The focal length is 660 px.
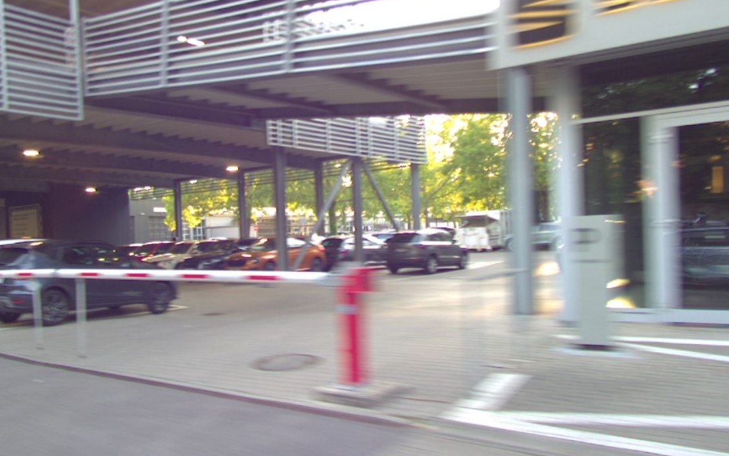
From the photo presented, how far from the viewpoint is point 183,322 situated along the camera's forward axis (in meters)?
11.4

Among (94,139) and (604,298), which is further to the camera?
(94,139)

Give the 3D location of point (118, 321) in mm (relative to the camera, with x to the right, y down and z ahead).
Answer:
(-4737, 1744, 12165)

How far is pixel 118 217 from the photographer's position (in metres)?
39.7

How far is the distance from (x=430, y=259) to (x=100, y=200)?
2355 cm

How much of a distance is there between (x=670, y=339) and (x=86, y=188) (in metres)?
36.5

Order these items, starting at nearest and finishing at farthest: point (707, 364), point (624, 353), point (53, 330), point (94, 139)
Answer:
point (707, 364) → point (624, 353) → point (53, 330) → point (94, 139)

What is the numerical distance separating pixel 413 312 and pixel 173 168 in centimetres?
2227

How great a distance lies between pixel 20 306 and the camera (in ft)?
35.1

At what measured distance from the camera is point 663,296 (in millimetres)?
8357

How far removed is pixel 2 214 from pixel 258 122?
34854 millimetres

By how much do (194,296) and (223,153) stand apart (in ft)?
34.3

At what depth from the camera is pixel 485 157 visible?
51.0 m

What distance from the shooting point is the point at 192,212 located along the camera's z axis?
6333cm

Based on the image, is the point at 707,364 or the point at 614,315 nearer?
the point at 707,364

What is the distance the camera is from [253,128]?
20593 mm

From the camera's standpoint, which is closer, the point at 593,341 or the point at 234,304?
the point at 593,341

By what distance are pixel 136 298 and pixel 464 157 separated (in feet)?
108

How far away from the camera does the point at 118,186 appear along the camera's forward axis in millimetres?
34061

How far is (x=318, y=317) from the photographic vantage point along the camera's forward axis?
1115 centimetres

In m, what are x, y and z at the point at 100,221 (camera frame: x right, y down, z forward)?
(-16.19, -0.42, 38.70)

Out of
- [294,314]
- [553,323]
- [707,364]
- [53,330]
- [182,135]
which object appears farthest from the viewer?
[182,135]

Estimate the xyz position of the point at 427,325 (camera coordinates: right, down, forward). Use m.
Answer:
(0.79, 1.26, 8.93)
